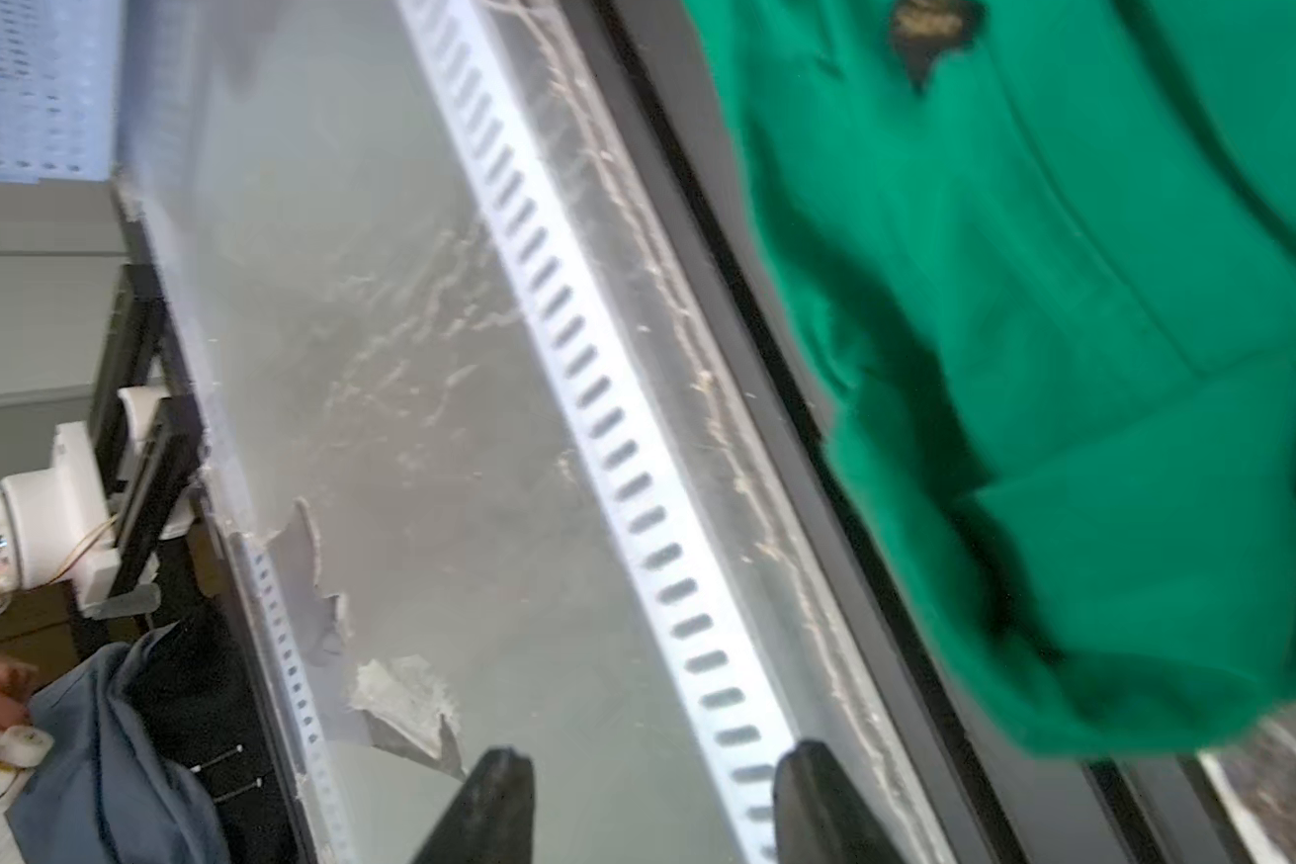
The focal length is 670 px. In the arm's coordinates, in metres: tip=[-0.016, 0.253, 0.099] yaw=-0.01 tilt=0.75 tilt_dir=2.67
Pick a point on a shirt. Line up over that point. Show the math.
Shirt: pixel (1144, 324)
Where the gripper would land: (895, 573)
Offset right in the picture ≈ 0.046 m
Offset up in the picture ≈ 0.060 m
Picture right, in the arm's axes = (cos(yaw), sin(yaw)) = (cos(-0.01), sin(-0.01)) = (1.000, -0.010)
Picture up, in the arm's axes = (-sin(yaw), cos(yaw)) = (0.010, 1.000)
Move = offset right × picture right + offset up × picture up = 0.046 × (1.000, -0.010) + 0.060 × (0.010, 1.000) = (0.047, 0.060) m
Target = tip + move = (-0.016, 0.253) + (0.047, 0.060) = (0.031, 0.313) m
Distance to move = √(0.047² + 0.060²) = 0.076 m
Already lined up (within 0.02 m)? 0.076 ≥ 0.02, so no
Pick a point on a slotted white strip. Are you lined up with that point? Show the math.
Slotted white strip: pixel (633, 470)
Where the gripper would land: (895, 573)
Offset right in the picture ≈ -0.085 m
Offset up in the picture ≈ 0.010 m
Picture right, in the arm's axes = (cos(yaw), sin(yaw)) = (cos(-0.01), sin(-0.01)) = (1.000, -0.010)
Picture up, in the arm's axes = (-sin(yaw), cos(yaw)) = (0.010, 1.000)
Move = offset right × picture right + offset up × picture up = -0.085 × (1.000, -0.010) + 0.010 × (0.010, 1.000) = (-0.085, 0.011) m
Target = tip + move = (-0.016, 0.253) + (-0.085, 0.011) = (-0.101, 0.264) m
Distance to move = √((-0.085)² + 0.011²) = 0.086 m
Lined up (within 0.02 m)? 0.086 ≥ 0.02, so no
